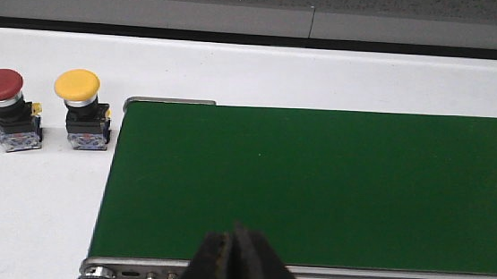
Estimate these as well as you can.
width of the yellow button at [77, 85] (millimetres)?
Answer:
37 millimetres
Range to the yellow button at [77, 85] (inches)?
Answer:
15.1 inches
